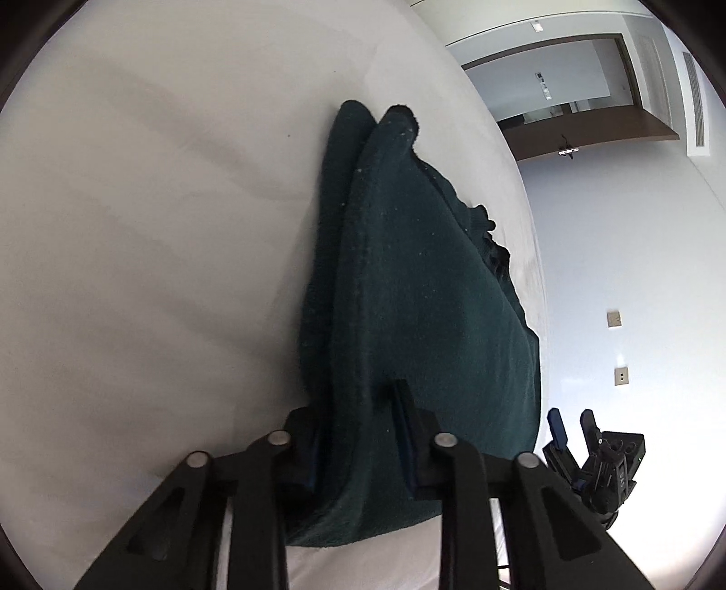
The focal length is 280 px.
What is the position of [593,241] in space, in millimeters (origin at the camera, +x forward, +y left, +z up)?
(1363, -1545, 491)

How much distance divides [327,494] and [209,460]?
44 millimetres

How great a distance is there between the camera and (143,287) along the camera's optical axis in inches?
2.61

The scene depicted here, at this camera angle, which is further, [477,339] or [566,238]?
[566,238]

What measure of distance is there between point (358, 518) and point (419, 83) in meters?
0.461

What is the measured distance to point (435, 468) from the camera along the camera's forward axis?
0.068 metres

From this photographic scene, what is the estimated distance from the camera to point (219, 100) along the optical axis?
0.282ft

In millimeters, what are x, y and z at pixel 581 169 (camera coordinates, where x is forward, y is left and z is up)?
(1504, -1746, 1169)

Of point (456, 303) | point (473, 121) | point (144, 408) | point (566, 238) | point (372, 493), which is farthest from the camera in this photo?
point (566, 238)

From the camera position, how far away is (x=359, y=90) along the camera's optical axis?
16.8 centimetres

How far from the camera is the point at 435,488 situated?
0.062m

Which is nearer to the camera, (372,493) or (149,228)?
(149,228)

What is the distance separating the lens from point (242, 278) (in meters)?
0.094

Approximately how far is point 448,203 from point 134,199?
0.227 metres

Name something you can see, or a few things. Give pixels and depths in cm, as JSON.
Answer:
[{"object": "white bed", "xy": [150, 226], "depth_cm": 6.8}, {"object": "dark green cloth", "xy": [409, 294], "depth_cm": 15.1}]

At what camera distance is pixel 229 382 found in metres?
0.085

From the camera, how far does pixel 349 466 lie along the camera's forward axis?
3.61 inches

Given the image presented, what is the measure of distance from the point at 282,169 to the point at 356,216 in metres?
0.041
